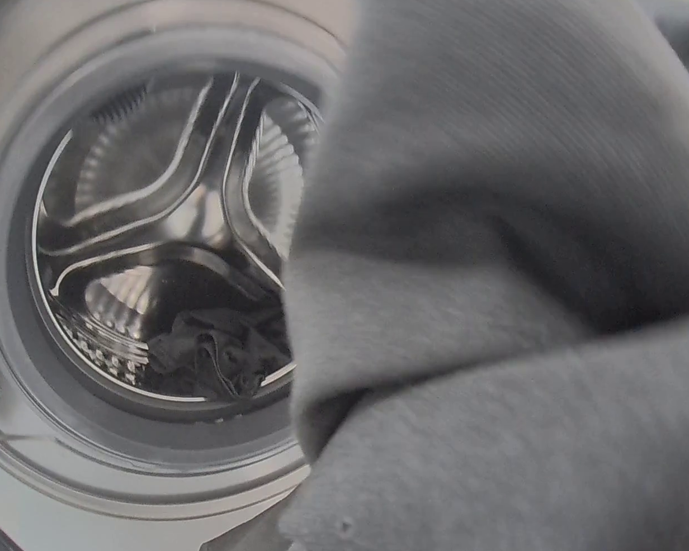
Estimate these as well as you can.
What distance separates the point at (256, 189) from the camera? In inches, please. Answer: 17.8
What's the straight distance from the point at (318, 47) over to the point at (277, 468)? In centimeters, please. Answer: 35.5
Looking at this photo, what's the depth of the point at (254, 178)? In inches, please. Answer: 17.5
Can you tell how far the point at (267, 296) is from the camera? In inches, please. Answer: 19.9
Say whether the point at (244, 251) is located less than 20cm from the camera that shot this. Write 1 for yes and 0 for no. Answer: 0
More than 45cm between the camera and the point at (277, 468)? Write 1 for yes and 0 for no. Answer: 0
